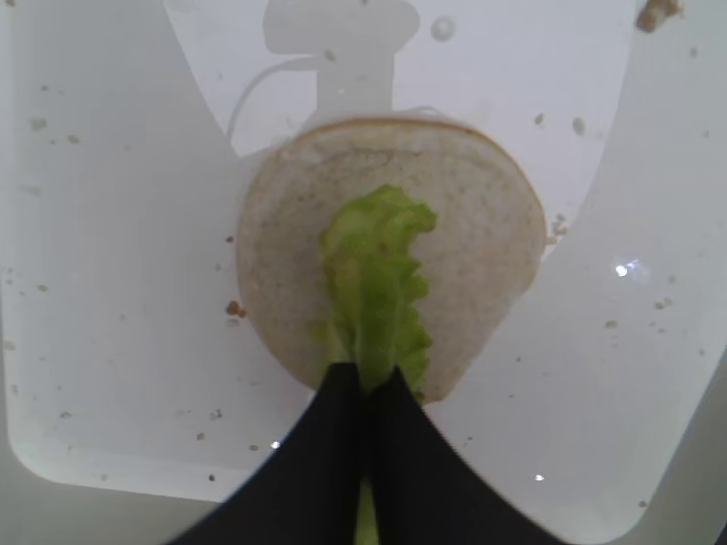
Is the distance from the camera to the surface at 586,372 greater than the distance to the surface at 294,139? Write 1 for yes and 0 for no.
1

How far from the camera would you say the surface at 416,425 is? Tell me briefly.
It's 9.1 cm away.

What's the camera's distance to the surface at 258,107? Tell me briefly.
It's about 15.4 cm away.

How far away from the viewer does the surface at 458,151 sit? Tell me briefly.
About 14.8 cm.

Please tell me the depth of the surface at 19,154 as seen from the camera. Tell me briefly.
That's 15.7 cm.

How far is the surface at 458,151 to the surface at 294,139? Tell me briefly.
About 4.6 cm.

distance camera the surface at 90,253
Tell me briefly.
It's roughly 16.8 cm from the lens.

